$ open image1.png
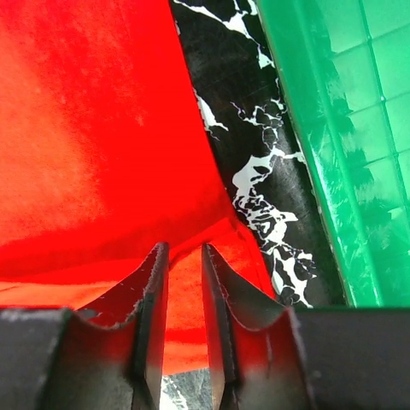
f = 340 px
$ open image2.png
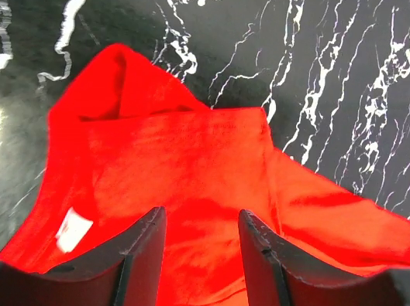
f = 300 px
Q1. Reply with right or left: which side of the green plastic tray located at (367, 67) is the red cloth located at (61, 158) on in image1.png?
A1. Left.

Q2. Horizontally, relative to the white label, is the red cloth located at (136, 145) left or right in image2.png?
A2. Right.

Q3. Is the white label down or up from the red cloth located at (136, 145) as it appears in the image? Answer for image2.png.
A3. Down.

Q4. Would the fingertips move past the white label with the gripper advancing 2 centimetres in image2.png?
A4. No.

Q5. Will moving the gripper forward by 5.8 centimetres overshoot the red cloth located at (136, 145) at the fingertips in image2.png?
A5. No.

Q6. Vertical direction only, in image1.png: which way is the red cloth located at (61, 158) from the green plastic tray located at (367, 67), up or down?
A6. Down.

